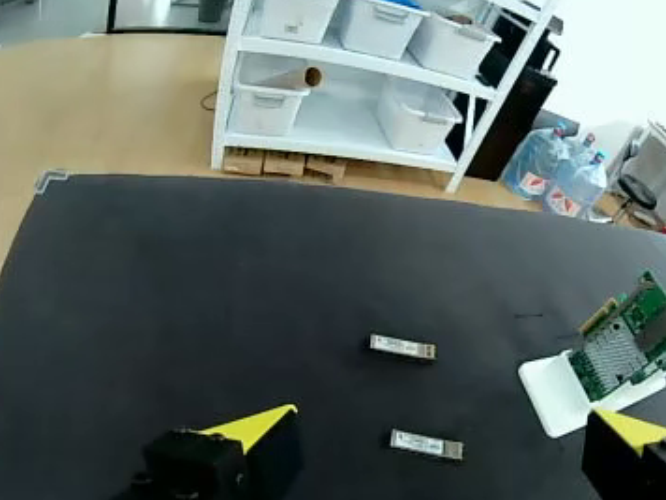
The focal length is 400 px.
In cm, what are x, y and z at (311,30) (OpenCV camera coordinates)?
(-12.1, -77.0, 125.5)

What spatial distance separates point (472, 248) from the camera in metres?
0.440

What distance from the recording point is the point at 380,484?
0.238 m

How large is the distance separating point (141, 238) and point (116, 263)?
0.118 ft

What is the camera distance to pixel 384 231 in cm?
42.4

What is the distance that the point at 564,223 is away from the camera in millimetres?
542

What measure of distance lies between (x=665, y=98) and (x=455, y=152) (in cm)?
186.2

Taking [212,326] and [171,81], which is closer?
[212,326]

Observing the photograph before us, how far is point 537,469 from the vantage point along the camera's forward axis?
257 mm

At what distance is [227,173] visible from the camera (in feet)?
5.340

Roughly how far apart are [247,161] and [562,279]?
1413 mm

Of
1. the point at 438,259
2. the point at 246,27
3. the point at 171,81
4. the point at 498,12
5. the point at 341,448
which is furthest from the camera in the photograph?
the point at 171,81

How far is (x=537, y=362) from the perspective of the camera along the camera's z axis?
334 mm

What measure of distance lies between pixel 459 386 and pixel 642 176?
10.870 feet

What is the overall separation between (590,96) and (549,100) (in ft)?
1.070

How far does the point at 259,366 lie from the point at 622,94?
9.283 feet

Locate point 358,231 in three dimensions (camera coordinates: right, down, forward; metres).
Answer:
(0.026, -0.020, 0.414)

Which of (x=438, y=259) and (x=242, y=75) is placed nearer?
(x=438, y=259)

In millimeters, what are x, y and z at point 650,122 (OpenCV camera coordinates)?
(2208, -993, 2056)

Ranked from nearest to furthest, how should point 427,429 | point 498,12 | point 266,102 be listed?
point 427,429 < point 266,102 < point 498,12

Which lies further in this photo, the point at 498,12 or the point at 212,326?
the point at 498,12

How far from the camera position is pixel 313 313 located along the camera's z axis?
331mm

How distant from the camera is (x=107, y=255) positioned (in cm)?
31.8
